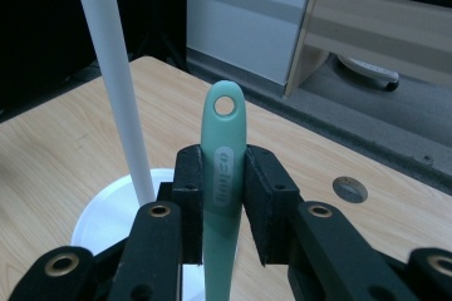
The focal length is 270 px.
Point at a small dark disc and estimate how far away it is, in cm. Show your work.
Location: (349, 187)
Edge pixels: (334, 190), (365, 190)
Apparent size = 365 − 334 = 31 px
Physical size ≈ 4.7 cm
Depth = focal length × physical size ÷ apparent size = 270 × 4.7 ÷ 31 = 40.9 cm
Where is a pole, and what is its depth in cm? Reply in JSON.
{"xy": [119, 94], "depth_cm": 18.4}
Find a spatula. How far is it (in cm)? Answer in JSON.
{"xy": [222, 188], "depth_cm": 10.7}
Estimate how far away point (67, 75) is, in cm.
155.9
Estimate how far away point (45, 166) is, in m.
0.437
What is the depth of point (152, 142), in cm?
47.6
